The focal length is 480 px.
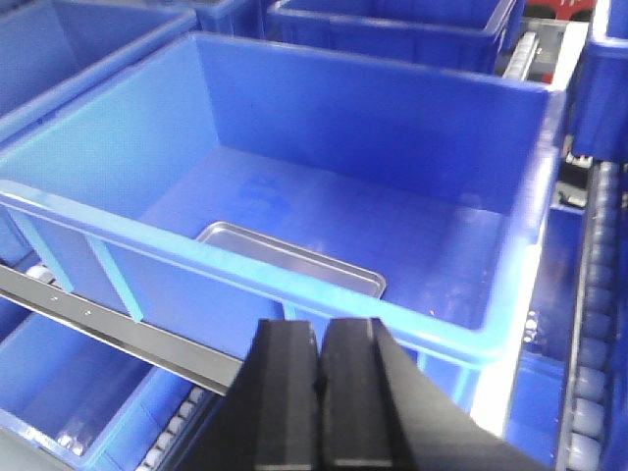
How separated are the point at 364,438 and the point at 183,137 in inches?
24.94

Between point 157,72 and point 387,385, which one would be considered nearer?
point 387,385

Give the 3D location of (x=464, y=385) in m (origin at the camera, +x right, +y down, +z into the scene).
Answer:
(0.097, 0.107, 0.314)

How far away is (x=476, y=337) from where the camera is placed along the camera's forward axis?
289mm

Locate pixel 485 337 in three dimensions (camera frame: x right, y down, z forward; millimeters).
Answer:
(102, 70, 289)

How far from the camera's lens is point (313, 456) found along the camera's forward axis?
0.071 metres

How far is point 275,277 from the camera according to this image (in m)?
0.317

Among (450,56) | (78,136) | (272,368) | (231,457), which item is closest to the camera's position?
(231,457)

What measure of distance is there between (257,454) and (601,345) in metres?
0.518

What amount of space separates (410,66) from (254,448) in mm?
521

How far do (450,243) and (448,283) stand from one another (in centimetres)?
5.9

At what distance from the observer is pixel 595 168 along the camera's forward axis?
2.268 ft

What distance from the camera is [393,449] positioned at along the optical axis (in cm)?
7.6

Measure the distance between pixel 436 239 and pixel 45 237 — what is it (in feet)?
1.328

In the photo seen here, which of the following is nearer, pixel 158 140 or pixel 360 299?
pixel 360 299

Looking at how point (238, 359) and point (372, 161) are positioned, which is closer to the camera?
point (238, 359)

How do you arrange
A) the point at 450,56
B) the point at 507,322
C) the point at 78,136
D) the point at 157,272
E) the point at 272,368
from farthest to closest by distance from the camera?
the point at 450,56 → the point at 78,136 → the point at 157,272 → the point at 507,322 → the point at 272,368

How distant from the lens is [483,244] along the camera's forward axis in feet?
1.799

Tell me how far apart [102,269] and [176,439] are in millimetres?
681

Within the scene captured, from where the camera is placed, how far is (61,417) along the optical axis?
98.2cm

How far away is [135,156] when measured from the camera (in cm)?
60.3

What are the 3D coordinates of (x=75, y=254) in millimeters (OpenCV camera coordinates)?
(-221, 33, 455)

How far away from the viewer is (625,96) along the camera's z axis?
2.073ft
